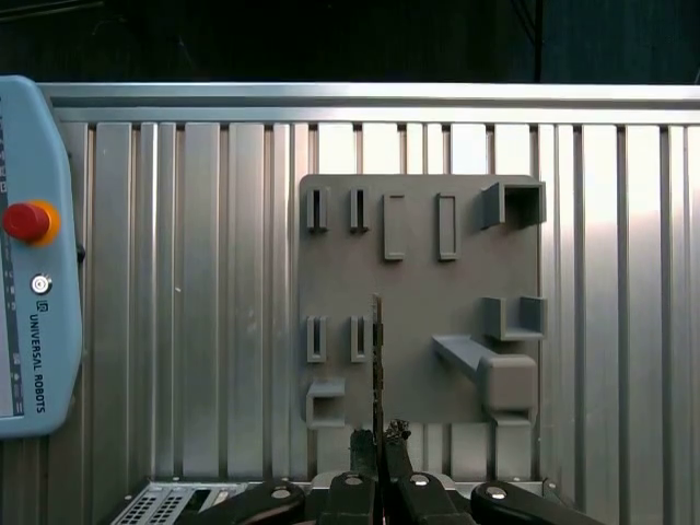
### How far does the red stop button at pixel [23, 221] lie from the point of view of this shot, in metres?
About 0.327 m.

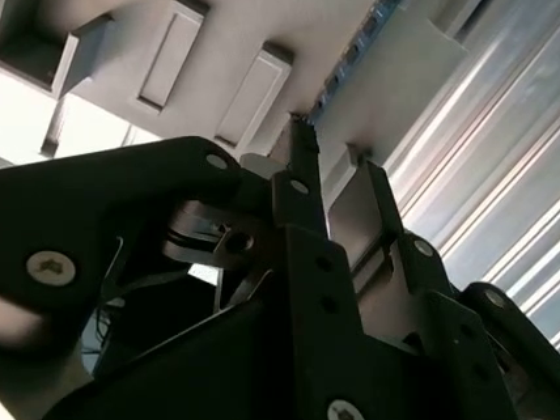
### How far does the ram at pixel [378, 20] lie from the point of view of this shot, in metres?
About 0.231 m.

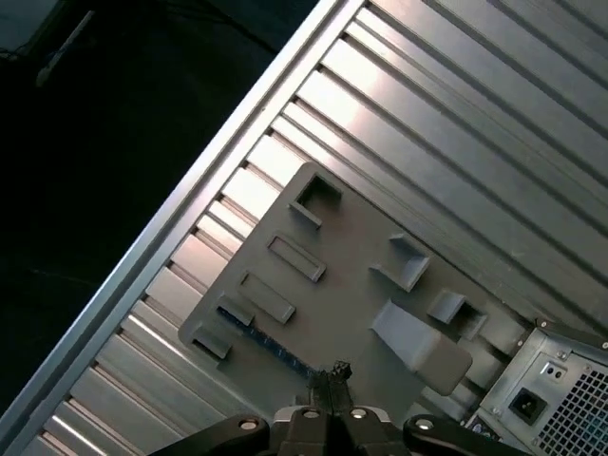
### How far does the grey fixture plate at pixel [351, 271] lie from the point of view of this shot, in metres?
About 0.353 m.

